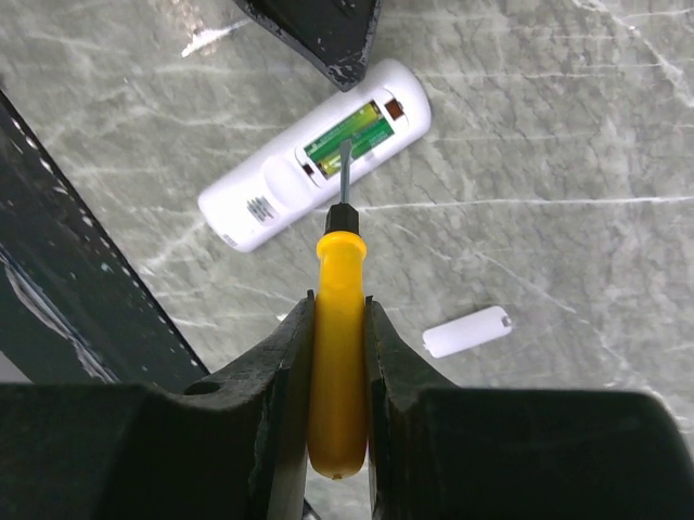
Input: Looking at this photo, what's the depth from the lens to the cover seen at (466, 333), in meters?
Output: approx. 0.305 m
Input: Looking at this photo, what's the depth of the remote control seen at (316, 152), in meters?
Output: approx. 0.232 m
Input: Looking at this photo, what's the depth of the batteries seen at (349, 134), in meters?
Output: approx. 0.229 m
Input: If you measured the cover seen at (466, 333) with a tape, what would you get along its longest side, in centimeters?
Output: approx. 6.3 cm
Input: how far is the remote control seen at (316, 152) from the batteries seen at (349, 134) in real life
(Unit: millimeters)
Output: approx. 20 mm
